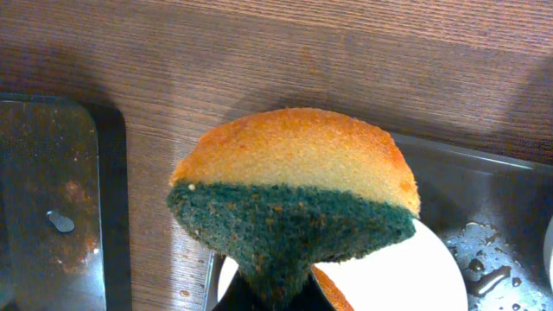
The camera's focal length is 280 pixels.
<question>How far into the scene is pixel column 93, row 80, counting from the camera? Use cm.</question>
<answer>22.9</answer>
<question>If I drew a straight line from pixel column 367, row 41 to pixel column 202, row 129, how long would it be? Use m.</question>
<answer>0.141</answer>
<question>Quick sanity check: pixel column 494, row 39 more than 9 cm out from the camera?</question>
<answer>yes</answer>
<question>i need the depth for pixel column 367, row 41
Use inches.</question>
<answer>7.9</answer>
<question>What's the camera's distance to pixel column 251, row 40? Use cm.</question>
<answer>20.9</answer>
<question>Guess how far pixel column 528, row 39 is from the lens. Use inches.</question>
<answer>7.4</answer>
